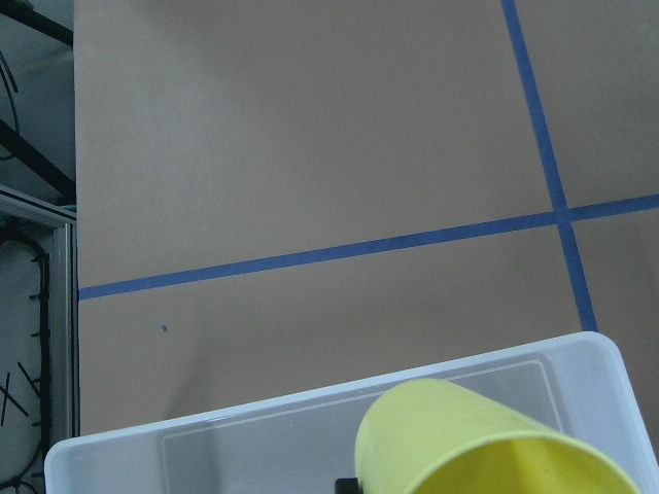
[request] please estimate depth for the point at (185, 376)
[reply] 0.376 m.
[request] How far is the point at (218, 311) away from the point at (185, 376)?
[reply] 0.056 m.
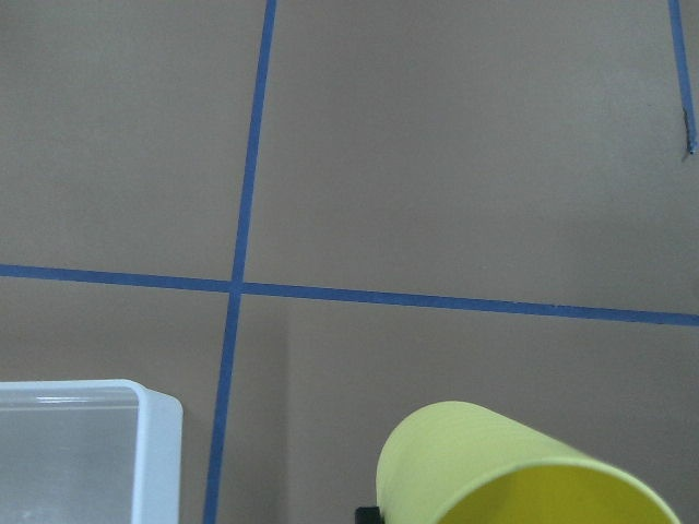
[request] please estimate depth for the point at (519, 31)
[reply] 0.491 m.
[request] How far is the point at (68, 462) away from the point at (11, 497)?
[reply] 0.047 m.
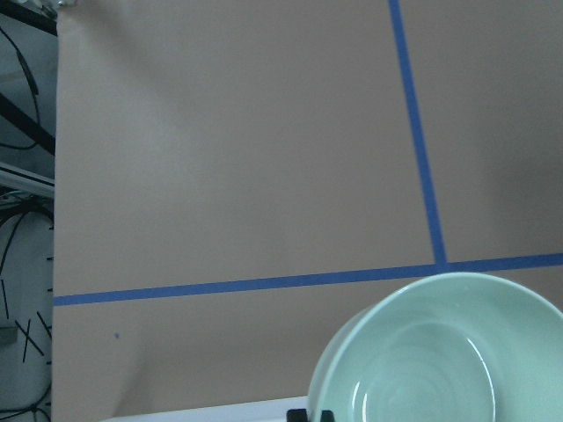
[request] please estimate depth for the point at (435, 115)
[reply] 0.369 m.
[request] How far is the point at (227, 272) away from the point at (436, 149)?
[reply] 0.223 m.
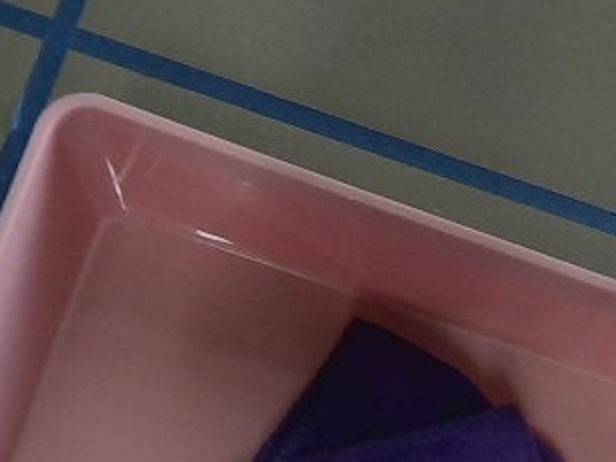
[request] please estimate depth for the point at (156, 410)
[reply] 0.367 m.
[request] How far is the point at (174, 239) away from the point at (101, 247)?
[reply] 0.028 m.
